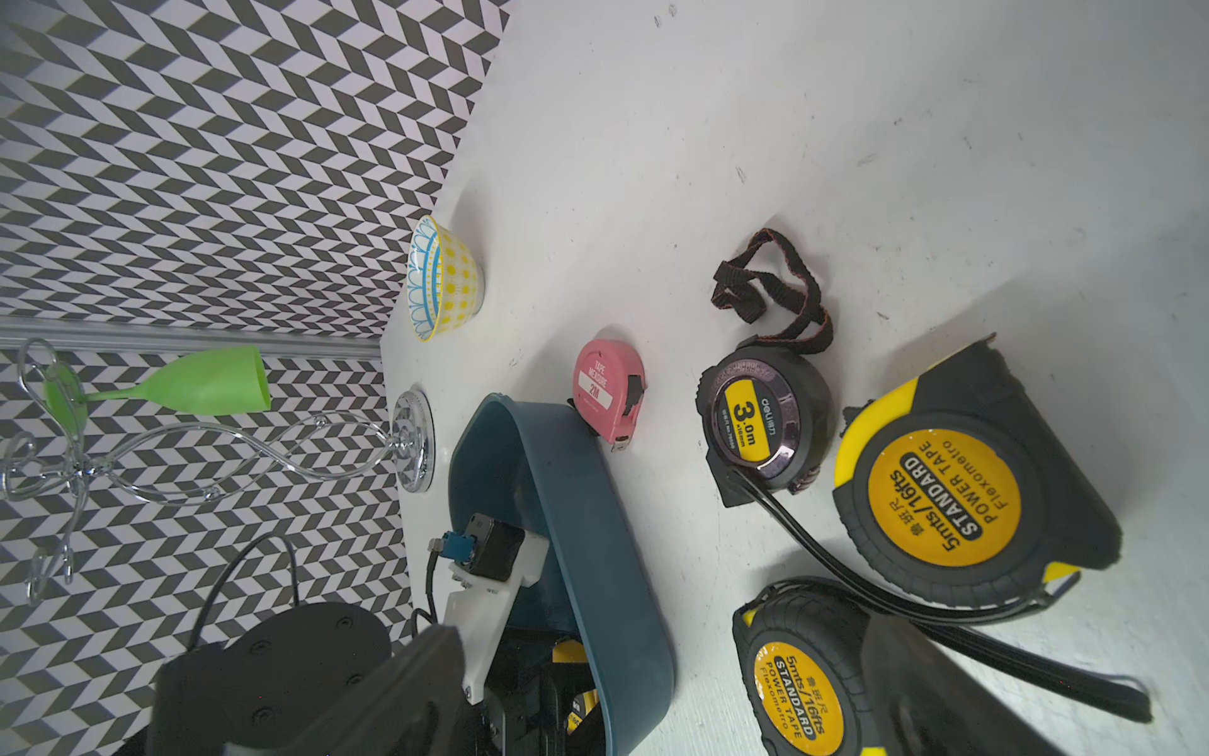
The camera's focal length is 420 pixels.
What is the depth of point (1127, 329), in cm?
12.6
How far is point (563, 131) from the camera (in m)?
0.336
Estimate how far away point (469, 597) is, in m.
0.247
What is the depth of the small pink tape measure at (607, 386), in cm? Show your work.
True size ~ 5.8 cm
Opposite edges: (596, 431), (620, 340)
Size in the image = sqrt((620 - 596)**2 + (431 - 340)**2) = 94 px
Depth = focal length * true size / size in the image = 420 * 5.8 / 94 = 25.9 cm
